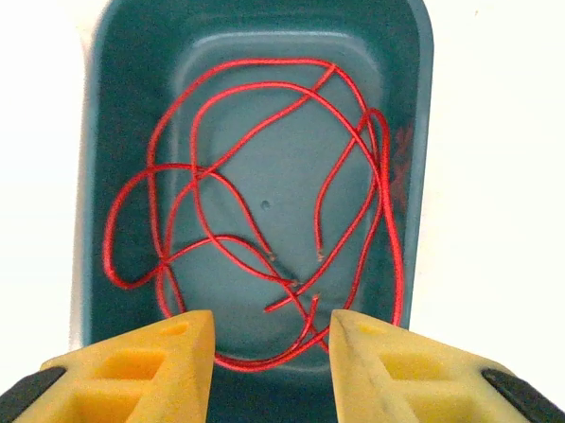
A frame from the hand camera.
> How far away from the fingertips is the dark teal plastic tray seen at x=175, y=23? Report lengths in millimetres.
189
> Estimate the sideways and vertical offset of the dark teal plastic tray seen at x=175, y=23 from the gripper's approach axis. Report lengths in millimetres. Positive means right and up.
-56, 65
